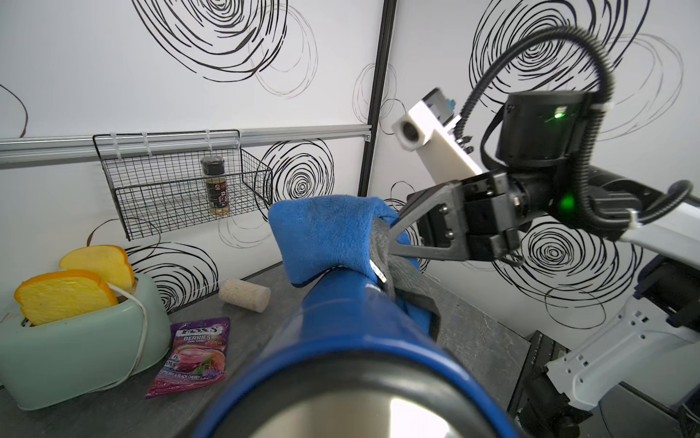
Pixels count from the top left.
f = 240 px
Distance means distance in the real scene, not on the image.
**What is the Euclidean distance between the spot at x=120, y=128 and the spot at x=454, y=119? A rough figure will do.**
Best guess: 59 centimeters.

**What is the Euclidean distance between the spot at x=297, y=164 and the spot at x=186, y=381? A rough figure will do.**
Best guess: 59 centimeters.

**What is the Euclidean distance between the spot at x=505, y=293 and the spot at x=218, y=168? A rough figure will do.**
Best guess: 86 centimeters.

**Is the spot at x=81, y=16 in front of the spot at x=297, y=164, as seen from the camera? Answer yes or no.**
Yes.

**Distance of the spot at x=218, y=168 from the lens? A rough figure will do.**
Estimated at 47 centimeters.

